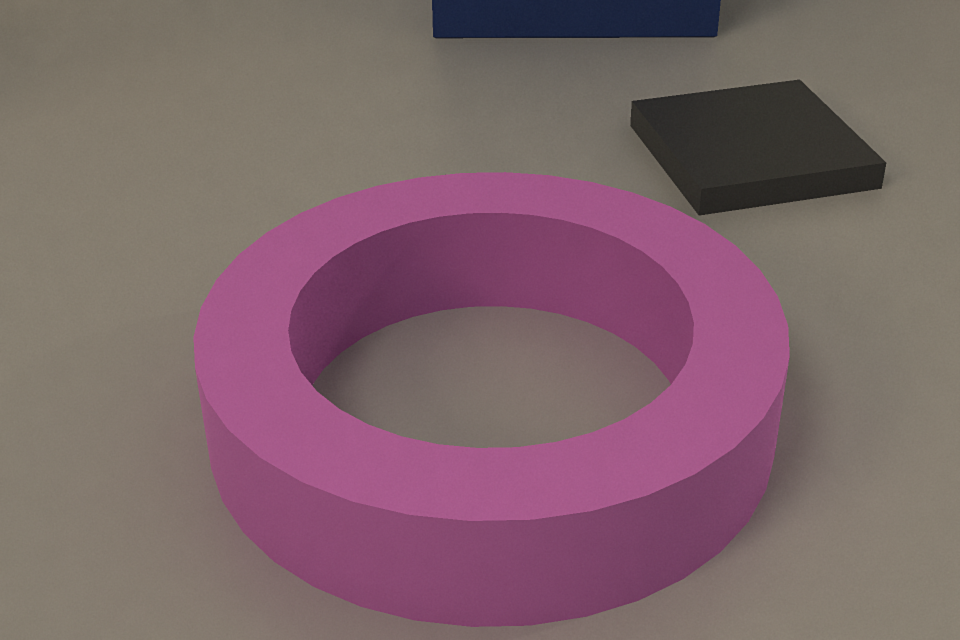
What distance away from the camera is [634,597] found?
232 mm

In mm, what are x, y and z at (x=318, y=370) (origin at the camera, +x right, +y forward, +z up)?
(-33, 284, -10)

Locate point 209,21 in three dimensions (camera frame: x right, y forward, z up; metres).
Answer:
(-0.085, 0.434, 0.094)

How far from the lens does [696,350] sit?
0.822 feet

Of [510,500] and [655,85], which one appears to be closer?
[510,500]

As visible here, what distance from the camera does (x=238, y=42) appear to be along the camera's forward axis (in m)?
0.421

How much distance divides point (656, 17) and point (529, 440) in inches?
7.62

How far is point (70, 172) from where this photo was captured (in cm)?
35.6

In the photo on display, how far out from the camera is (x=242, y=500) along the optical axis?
9.50 inches

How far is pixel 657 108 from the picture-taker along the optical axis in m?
0.366

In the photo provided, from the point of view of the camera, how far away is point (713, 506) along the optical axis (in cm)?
23.3

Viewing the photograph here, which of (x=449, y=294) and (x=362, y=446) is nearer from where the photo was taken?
(x=362, y=446)

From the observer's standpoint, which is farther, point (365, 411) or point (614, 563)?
point (365, 411)

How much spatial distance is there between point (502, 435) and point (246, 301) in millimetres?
56

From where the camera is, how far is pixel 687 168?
0.340m

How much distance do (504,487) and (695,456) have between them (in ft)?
0.106

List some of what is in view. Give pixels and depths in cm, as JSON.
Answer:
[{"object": "tile", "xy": [755, 146], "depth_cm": 34.9}]

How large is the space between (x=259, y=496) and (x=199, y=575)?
19 millimetres
